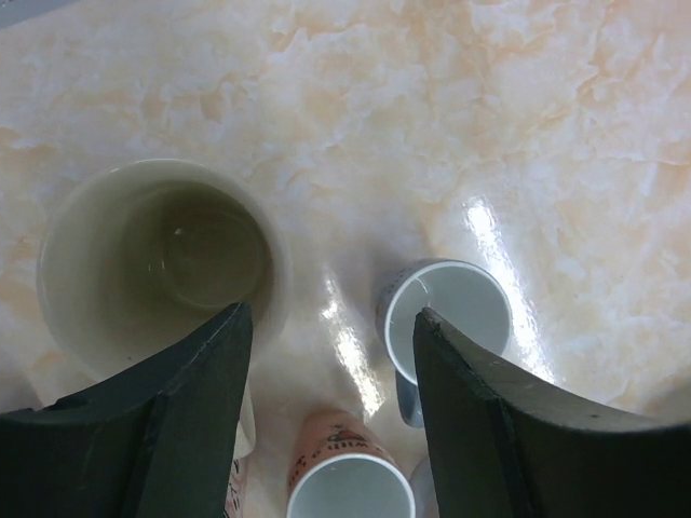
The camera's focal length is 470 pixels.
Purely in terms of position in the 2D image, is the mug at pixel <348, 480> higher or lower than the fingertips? The mug at pixel <348, 480> is lower in the 2D image.
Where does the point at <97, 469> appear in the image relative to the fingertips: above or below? In the image, the point at <97, 469> is below the fingertips.
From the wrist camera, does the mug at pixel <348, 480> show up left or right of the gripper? Looks like right.
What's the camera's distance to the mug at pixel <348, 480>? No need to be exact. I'd say 24 cm.
